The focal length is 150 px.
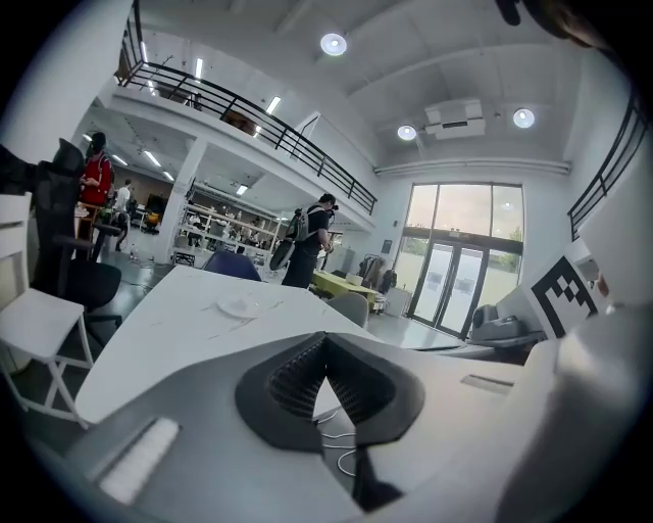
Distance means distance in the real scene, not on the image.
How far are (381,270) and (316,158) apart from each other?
356.6 cm

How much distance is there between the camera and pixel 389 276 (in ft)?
13.469

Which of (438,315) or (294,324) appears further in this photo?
(438,315)

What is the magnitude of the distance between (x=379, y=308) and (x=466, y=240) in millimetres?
3119

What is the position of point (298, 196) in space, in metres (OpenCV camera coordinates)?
(-0.699, -1.655, 3.953)

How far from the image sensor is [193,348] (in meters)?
0.197

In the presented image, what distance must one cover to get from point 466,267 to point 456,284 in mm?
552

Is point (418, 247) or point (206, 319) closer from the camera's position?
point (206, 319)

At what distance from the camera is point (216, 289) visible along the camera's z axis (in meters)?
0.472

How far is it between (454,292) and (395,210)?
3.100 m

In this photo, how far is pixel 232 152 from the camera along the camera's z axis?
2.232m

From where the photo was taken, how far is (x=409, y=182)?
183.65 inches

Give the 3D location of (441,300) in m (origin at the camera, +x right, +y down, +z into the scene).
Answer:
(3.214, 1.169, 3.611)

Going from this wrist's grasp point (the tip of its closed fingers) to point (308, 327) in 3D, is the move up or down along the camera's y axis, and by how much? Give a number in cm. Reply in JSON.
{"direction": "down", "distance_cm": 15.8}

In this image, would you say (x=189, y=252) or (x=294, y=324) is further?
(x=189, y=252)

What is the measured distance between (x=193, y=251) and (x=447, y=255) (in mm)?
6000

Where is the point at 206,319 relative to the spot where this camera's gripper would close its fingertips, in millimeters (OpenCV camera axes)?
(-282, 88, 186)

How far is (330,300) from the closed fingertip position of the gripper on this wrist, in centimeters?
107.3

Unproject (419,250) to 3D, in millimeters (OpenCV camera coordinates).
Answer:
(2871, -233, 4248)

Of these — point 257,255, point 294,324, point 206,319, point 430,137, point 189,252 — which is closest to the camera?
point 206,319

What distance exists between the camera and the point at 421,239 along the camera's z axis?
425.9 cm

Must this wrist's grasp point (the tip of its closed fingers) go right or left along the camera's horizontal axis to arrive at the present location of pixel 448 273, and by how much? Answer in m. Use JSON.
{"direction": "right", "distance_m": 3.419}

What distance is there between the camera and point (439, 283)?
3.743 meters

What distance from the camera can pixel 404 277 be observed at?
4395mm

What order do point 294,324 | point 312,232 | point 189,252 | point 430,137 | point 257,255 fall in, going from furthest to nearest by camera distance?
1. point 430,137
2. point 257,255
3. point 189,252
4. point 312,232
5. point 294,324

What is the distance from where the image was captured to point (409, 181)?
183.97 inches

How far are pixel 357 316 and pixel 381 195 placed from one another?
5351 millimetres
